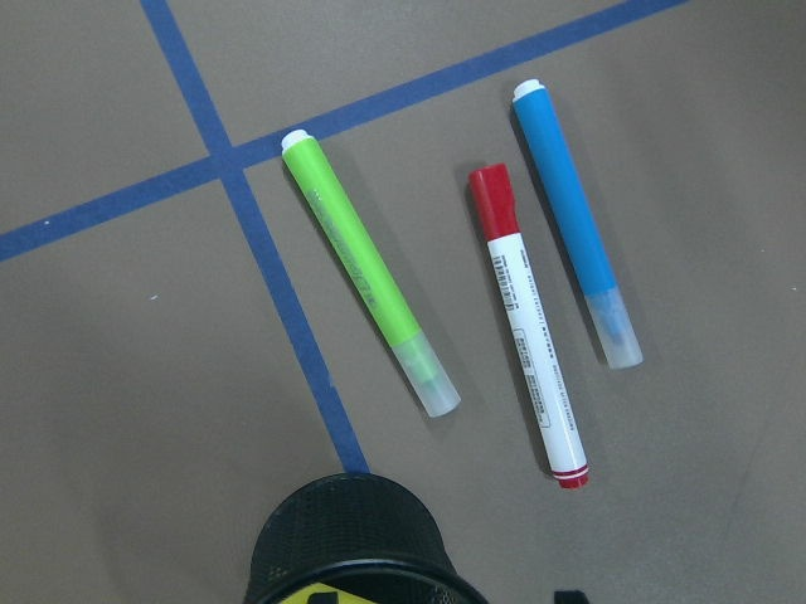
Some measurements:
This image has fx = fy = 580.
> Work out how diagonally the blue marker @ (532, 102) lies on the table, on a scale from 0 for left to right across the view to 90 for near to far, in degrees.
69
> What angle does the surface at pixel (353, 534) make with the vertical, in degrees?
2
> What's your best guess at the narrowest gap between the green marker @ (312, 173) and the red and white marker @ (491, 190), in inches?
1.2
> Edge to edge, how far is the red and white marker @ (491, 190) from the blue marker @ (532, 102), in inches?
0.6
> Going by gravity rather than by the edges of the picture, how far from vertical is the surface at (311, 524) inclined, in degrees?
0
